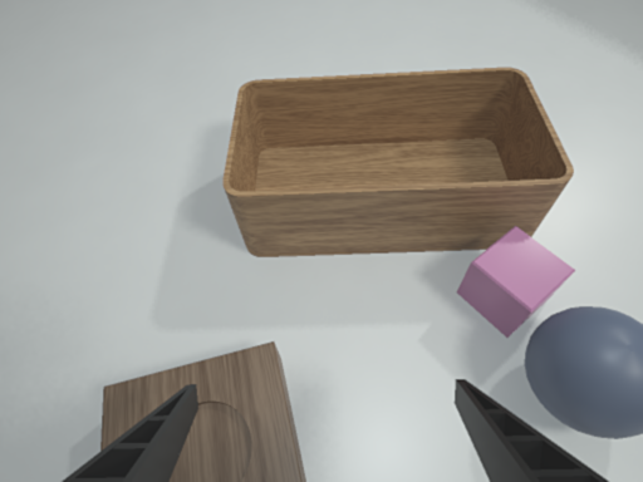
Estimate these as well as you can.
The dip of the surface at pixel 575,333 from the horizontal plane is 38 degrees.
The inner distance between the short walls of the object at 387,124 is 7.0 inches.
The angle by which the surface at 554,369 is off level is 62 degrees.
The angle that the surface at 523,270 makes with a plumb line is 90 degrees.
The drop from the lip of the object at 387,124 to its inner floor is 2.2 inches.
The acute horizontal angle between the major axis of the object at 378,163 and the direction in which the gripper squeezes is 0 degrees.
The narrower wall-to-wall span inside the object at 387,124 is 3.7 inches.
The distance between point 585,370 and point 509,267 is 2.3 inches.
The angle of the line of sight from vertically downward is 34 degrees.
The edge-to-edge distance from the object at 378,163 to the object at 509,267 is 0.3 inches.
